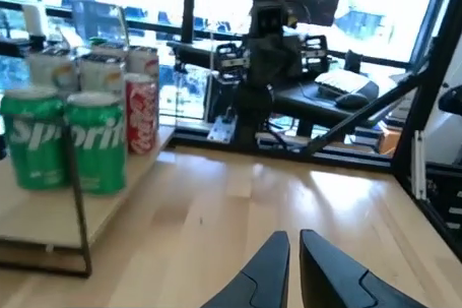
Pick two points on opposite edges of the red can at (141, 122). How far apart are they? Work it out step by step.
Actual span ≈ 12.7 cm
Opposite edges: (141, 74), (141, 154)
Apparent span = 154 − 74 = 80 px
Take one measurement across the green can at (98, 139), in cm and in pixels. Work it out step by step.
Actual span ≈ 12.7 cm
Opposite edges: (89, 93), (109, 193)
Apparent span = √((109 − 89)² + (193 − 93)²) = 102 px
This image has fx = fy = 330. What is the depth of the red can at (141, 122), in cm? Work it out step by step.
Distance from the camera = focal length × actual span / apparent span = 330 × 12.7 / 80 = 52.4 cm
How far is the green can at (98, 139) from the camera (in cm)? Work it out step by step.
Distance from the camera = focal length × actual span / apparent span = 330 × 12.7 / 102 = 41.1 cm
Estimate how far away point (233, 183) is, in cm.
61.3
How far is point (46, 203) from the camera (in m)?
0.399
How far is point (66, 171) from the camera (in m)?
0.421
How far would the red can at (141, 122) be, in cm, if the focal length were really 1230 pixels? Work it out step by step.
Distance from the camera = focal length × actual span / apparent span = 1230 × 12.7 / 80 = 195.3 cm
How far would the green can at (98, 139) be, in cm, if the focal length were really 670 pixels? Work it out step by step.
Distance from the camera = focal length × actual span / apparent span = 670 × 12.7 / 102 = 83.4 cm
